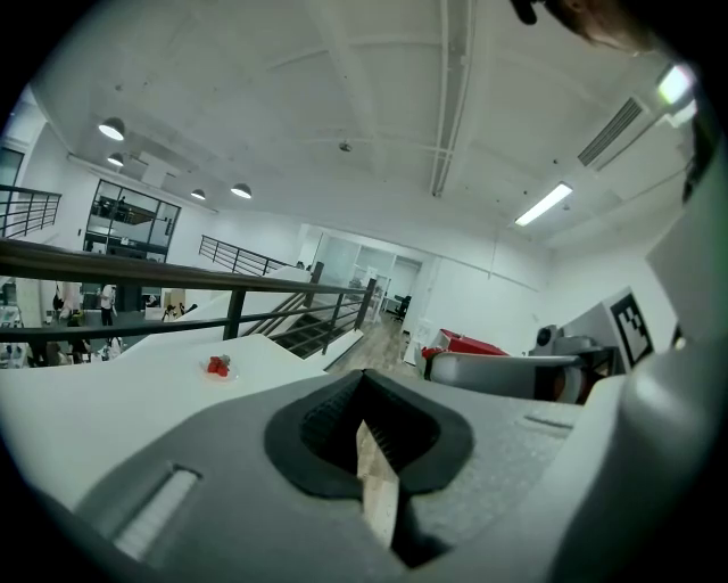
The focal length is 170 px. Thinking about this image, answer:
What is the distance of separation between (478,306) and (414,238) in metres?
1.989

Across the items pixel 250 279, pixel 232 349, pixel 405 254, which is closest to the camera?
pixel 232 349

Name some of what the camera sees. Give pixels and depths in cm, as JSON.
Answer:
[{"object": "plate", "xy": [230, 375], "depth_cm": 43.5}]

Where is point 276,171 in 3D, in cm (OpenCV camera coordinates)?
(-264.2, -353.6, 428.8)

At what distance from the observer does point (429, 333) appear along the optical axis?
298.8 centimetres

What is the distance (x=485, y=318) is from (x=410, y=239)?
232.4cm

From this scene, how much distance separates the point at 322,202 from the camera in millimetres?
4072

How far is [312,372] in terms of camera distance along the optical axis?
655mm

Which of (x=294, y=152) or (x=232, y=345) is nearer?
(x=232, y=345)

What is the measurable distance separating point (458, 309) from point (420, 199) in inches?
100.15

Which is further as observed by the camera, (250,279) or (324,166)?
(324,166)

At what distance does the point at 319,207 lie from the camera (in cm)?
409.9

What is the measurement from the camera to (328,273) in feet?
19.640

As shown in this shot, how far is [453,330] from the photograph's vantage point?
327.6cm

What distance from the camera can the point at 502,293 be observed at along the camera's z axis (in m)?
3.053

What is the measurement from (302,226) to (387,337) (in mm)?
3977

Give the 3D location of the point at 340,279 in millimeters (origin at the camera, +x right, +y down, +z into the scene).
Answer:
(-812, -284, 5893)

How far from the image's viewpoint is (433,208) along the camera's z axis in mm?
3452
